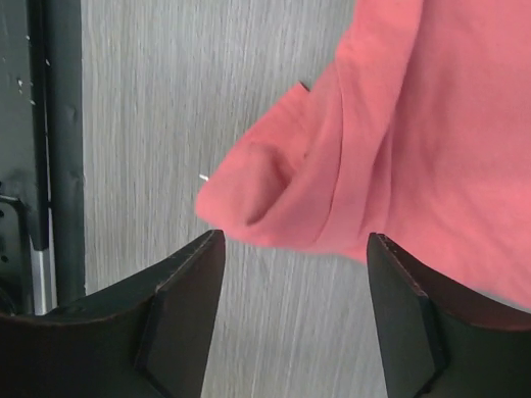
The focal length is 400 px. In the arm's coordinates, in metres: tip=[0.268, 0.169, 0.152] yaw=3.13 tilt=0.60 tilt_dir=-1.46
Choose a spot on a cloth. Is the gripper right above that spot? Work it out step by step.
Cloth: pixel (460, 132)
Spot straight below the gripper: (304, 199)
Gap right in the picture ≈ 0.094 m
Gap up in the picture ≈ 0.027 m
Picture right, in the arm's axes = (cos(yaw), sin(yaw)) = (cos(3.13), sin(3.13)) = (-1.000, 0.012)
Picture up, in the arm's axes = (-sin(yaw), cos(yaw)) = (-0.012, -1.000)
Move = gap right × picture right + gap up × picture up = 0.094 × (-1.000, 0.012) + 0.027 × (-0.012, -1.000) = (-0.094, -0.026) m
New position = tip + move = (0.268, 0.169) + (-0.094, -0.026) = (0.174, 0.143) m
Distance to move = √((-0.094)² + (-0.026)²) = 0.098 m
Lined up (within 0.02 m)? 0.098 ≥ 0.02, so no
